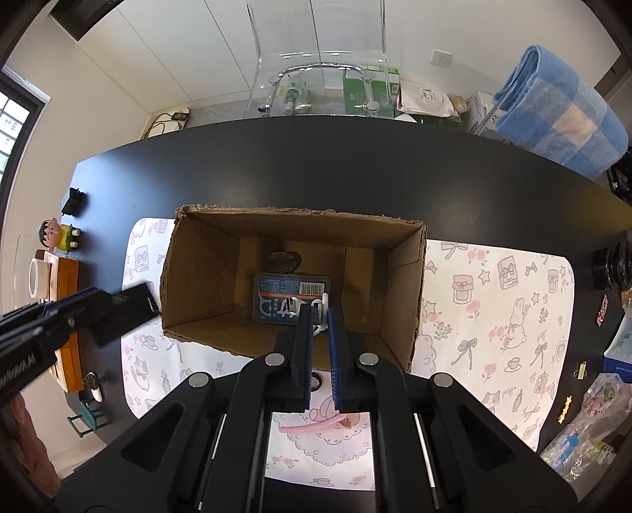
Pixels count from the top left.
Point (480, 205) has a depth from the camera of 25.6cm.
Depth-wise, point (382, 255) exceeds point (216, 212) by 7.6cm.
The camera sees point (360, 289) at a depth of 25.9cm.
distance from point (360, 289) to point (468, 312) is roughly 14.3cm
